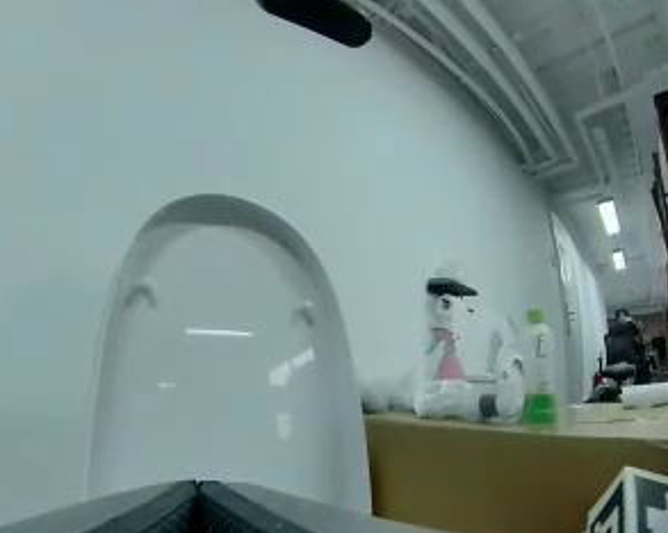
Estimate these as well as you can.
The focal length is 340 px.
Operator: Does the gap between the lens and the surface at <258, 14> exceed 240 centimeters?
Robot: nope
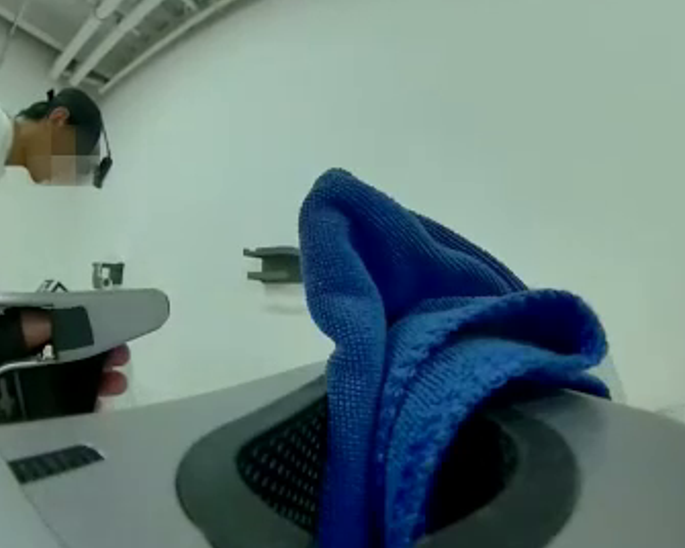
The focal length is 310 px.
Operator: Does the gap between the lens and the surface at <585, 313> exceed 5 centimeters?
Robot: yep
